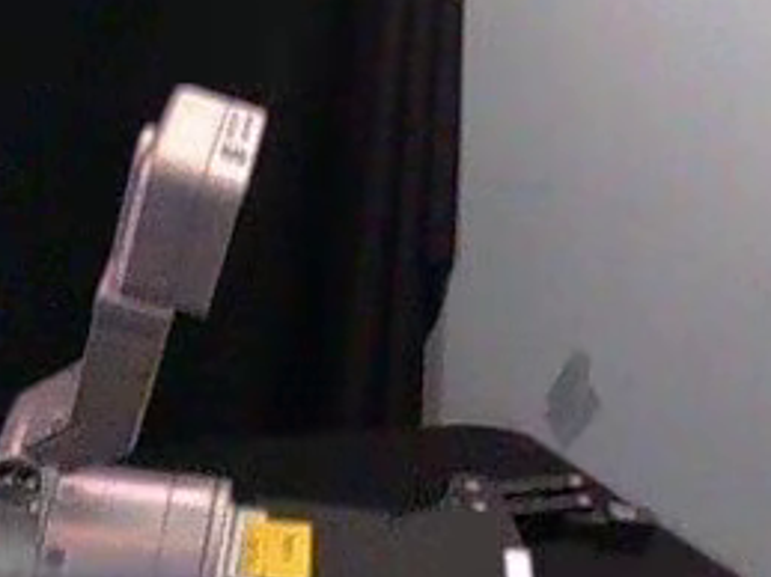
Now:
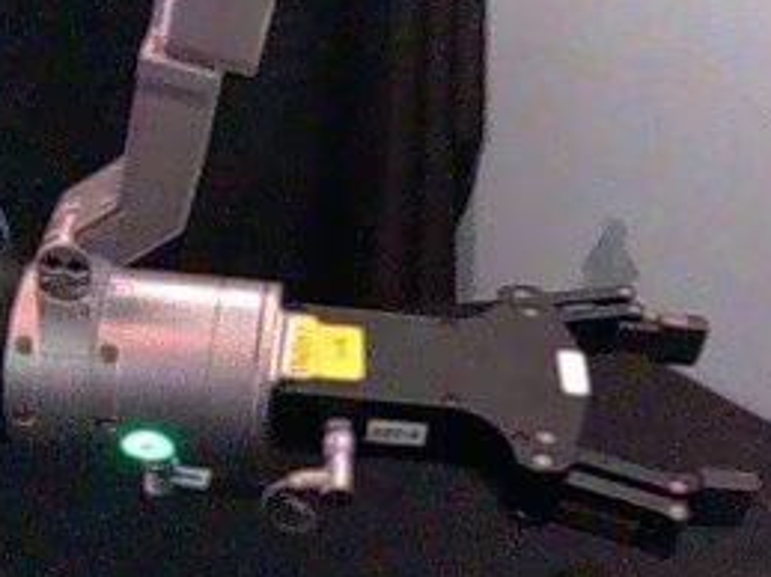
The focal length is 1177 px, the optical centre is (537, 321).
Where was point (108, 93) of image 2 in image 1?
[83, 209]
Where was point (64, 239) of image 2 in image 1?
[15, 450]
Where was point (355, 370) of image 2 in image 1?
[302, 570]
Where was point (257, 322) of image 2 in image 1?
[206, 521]
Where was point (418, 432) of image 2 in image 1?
out of view
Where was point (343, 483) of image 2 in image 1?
out of view
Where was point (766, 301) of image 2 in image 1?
[726, 449]
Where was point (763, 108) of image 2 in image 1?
[726, 259]
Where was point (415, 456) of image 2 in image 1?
out of view
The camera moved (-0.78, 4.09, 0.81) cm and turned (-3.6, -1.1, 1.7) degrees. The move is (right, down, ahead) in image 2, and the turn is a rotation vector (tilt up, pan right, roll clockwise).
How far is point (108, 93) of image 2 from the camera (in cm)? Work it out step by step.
Same point in image 1: (83, 209)
Lens distortion: small
With the camera's turn undone = (83, 209) rotated by (3.6, 1.1, -1.7) degrees = (101, 148)
Parallax in y = 148 − 93 = 55 px
Pixels from centre = 148 − 321 = -173 px
Depth = (focal length × move down − pixels from centre × move ahead) ÷ parallax = (1177 × 4.09 − (-173) × 0.81) ÷ 55 = (4813.93 − (-140.13)) ÷ 55 = 4954.06 ÷ 55 = 90.1 cm
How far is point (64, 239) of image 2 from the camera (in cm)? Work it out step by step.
Same point in image 1: (15, 450)
Lens distortion: small
With the camera's turn undone = (15, 450) rotated by (3.6, 1.1, -1.7) degrees = (47, 390)
Parallax in y = 390 − 239 = 151 px
Pixels from centre = 390 − 321 = 69 px
Depth = (focal length × move down − pixels from centre × move ahead) ÷ parallax = (1177 × 4.09 − 69 × 0.81) ÷ 151 = (4813.93 − 55.89) ÷ 151 = 4758.04 ÷ 151 = 31.5 cm
